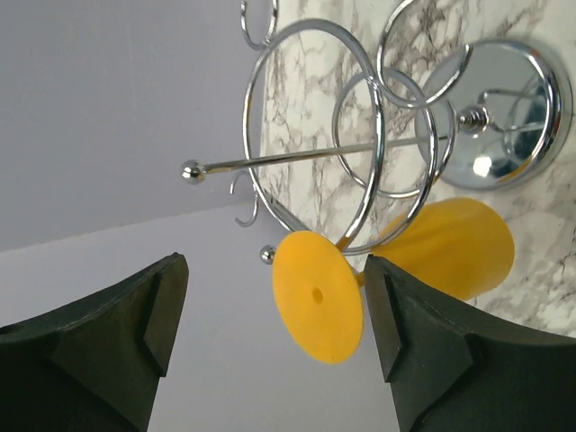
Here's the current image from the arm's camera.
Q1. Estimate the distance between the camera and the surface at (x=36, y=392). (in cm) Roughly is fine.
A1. 6 cm

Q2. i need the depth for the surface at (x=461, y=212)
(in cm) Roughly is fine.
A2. 25 cm

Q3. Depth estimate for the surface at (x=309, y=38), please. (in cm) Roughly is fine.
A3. 55 cm

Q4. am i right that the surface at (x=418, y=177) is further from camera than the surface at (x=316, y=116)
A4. No

